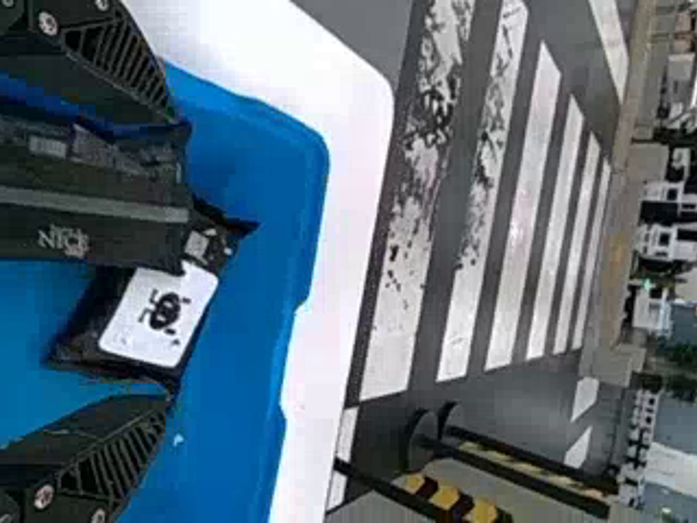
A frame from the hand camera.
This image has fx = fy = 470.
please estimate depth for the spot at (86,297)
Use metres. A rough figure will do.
0.28 m
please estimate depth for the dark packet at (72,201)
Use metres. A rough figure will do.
0.22 m
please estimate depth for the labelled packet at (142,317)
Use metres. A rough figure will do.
0.28 m
